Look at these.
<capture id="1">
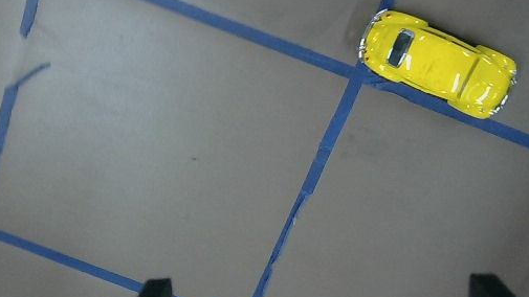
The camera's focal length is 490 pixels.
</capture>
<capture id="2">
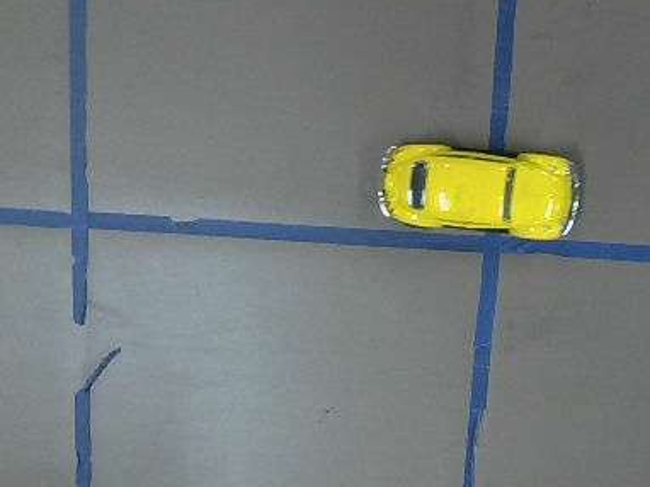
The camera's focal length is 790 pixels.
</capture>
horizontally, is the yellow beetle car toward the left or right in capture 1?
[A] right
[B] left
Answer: [A]
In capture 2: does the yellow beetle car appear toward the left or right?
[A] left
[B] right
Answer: [B]
